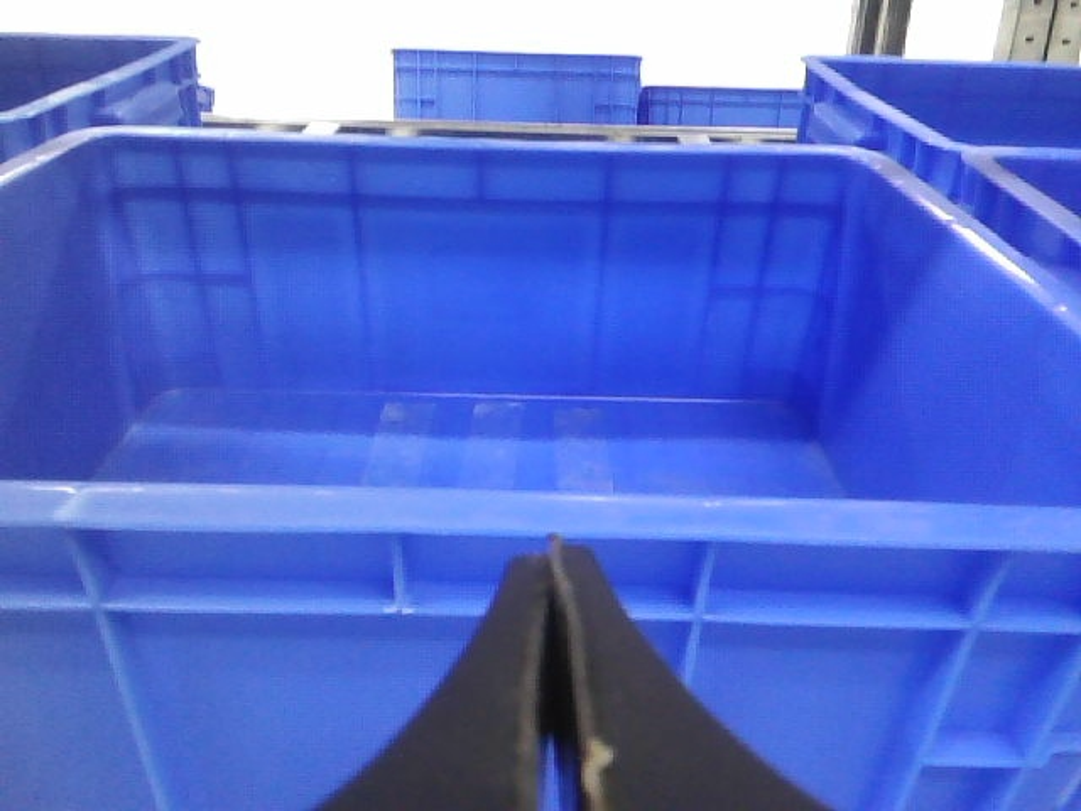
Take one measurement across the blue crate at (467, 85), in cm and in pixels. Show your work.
Physical size ~ 36.0 cm
Opposite edges: (396, 83), (639, 91)
Size in the image = sqrt((639 - 396)**2 + (91 - 83)**2) = 243 px
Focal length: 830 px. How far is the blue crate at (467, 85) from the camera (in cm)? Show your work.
Distance = focal length * physical size / size in the image = 830 * 36.0 / 243 = 123.0 cm
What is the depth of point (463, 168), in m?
0.432
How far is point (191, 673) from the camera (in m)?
0.209
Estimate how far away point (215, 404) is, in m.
0.487
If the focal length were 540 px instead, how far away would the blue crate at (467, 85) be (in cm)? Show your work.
Distance = focal length * physical size / size in the image = 540 * 36.0 / 243 = 80.0 cm
